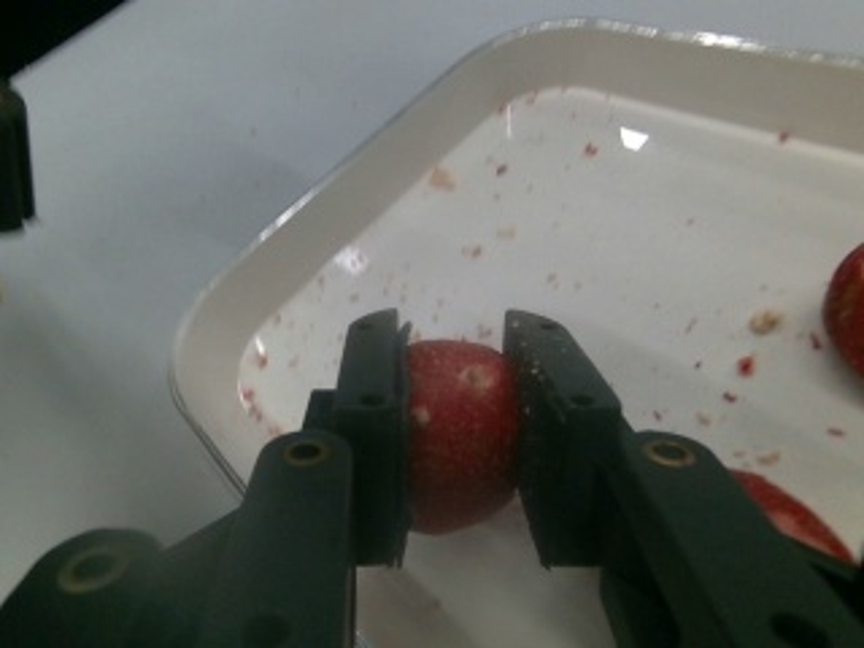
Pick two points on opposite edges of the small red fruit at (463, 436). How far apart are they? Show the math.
Physical span ≈ 2.6 cm
Opposite edges: (463, 344), (463, 525)
Apparent span = 525 − 344 = 181 px
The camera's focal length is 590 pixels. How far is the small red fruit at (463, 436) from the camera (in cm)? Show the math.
Distance = focal length × physical span / apparent span = 590 × 2.6 / 181 = 8.5 cm
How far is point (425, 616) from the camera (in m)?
0.103
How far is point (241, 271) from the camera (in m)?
0.155
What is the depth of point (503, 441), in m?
0.082
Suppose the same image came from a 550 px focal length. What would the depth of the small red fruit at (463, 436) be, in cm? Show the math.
Distance = focal length × physical span / apparent span = 550 × 2.6 / 181 = 7.9 cm
